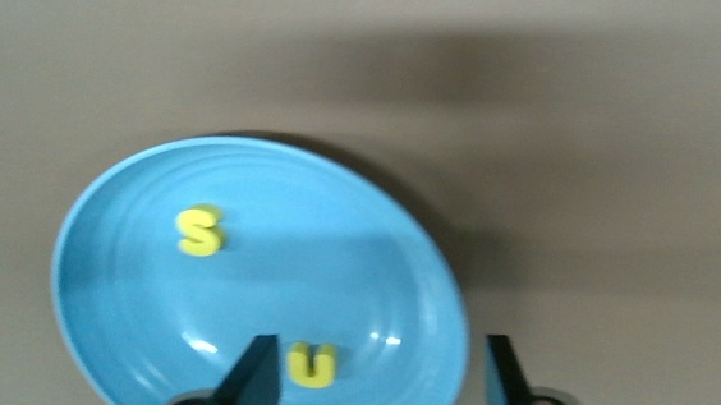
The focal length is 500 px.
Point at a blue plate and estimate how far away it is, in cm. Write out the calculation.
Location: (141, 279)
Endpoints: (62, 228), (464, 379)
Size in pixels = sqrt((464 - 62)^2 + (379 - 228)^2) = 429 px
Real size ≈ 19.3 cm
Depth = focal length * real size / size in pixels = 500 * 19.3 / 429 = 22.5 cm
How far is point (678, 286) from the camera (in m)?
0.230
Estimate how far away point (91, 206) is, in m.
0.218
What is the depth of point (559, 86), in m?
0.202
